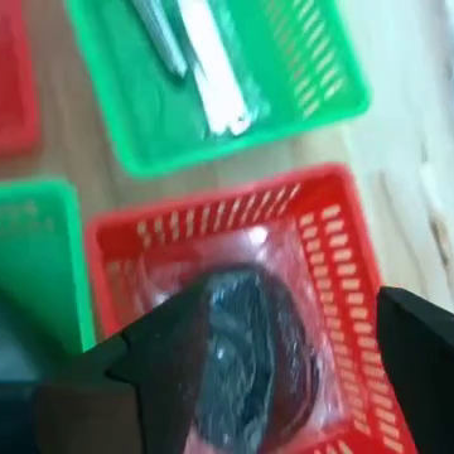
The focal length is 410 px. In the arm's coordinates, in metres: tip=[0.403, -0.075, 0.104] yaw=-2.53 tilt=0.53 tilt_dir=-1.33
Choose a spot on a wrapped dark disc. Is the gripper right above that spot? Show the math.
Wrapped dark disc: at (252, 347)
Spot straight below the gripper: (241, 293)
Gap right in the image ≈ 0.006 m
Gap up in the image ≈ -0.025 m
Image right, in the arm's axes = (cos(yaw), sin(yaw)) = (cos(-2.53), sin(-2.53)) = (-0.819, -0.574)
Image up, in the arm's axes = (-sin(yaw), cos(yaw)) = (0.574, -0.819)
Move = gap right * image right + gap up * image up = 0.006 * (-0.819, -0.574) + (-0.025) * (0.574, -0.819) = (-0.019, 0.017) m
New position = tip + move = (0.403, -0.075) + (-0.019, 0.017) = (0.384, -0.058) m
Distance to move = sqrt((-0.019)^2 + 0.017^2) = 0.025 m
Lined up (within 0.02 m)? 0.025 >= 0.02, so no
